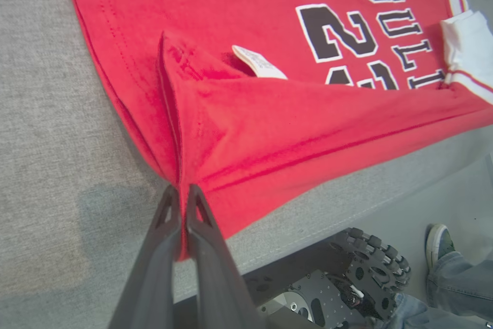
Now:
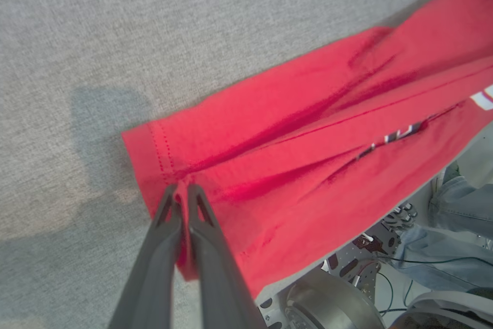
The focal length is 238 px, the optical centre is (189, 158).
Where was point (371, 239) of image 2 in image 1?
[361, 295]
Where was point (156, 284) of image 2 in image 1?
on the gripper
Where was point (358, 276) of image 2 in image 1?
out of view
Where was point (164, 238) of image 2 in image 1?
on the gripper
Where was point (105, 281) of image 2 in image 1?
[3, 131]
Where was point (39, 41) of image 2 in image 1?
out of view
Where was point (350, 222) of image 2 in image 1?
[309, 166]
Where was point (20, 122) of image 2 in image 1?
out of view
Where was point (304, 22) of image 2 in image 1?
out of view
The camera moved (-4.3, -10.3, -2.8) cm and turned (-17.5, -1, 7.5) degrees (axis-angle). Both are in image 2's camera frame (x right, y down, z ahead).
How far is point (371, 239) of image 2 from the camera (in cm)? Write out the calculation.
Same point in image 1: (361, 295)
Lens distortion: too large to triangulate
Depth by eye ~ 50.4 cm
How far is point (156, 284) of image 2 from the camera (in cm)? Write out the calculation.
Same point in image 1: it moves with the camera, so can't triangulate
Depth by eye ~ 6.1 cm
